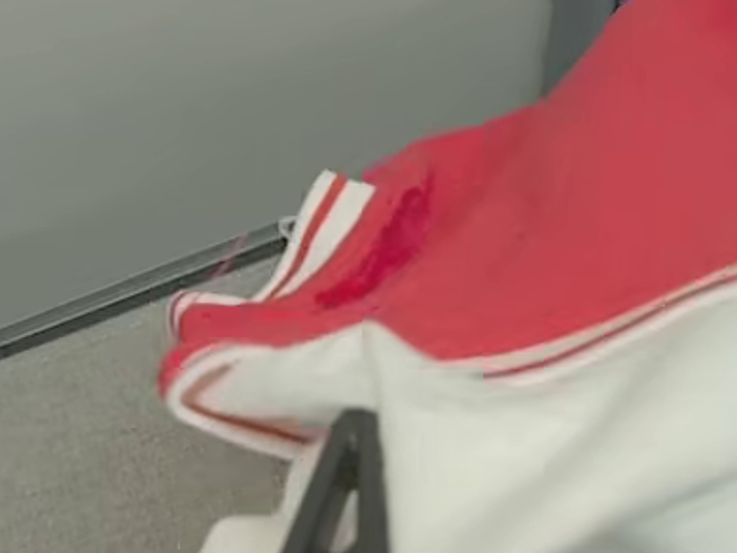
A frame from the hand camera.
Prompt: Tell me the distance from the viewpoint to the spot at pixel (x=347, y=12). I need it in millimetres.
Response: ~515 millimetres

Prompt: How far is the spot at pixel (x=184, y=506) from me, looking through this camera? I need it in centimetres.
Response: ~28.4 centimetres

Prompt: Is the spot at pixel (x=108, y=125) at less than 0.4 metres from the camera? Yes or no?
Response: No

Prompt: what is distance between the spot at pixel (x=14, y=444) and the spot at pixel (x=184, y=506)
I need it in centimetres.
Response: ~6.7 centimetres

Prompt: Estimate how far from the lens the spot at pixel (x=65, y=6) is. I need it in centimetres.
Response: ~44.8 centimetres

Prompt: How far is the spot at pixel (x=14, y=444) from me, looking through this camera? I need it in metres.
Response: ~0.309 metres

